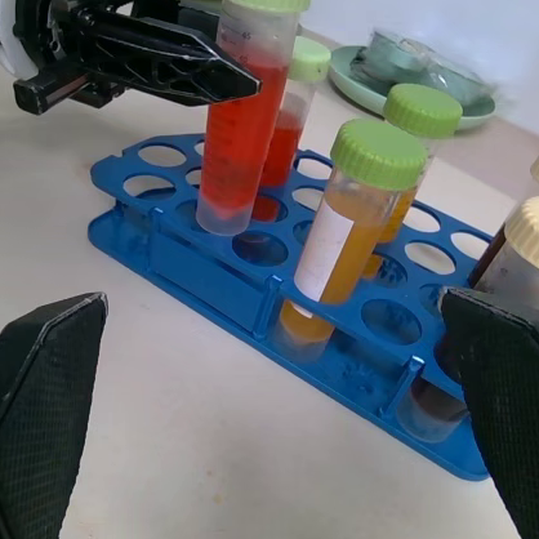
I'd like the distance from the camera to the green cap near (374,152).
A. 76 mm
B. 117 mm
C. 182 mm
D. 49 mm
C.

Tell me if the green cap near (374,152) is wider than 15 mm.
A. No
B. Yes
B.

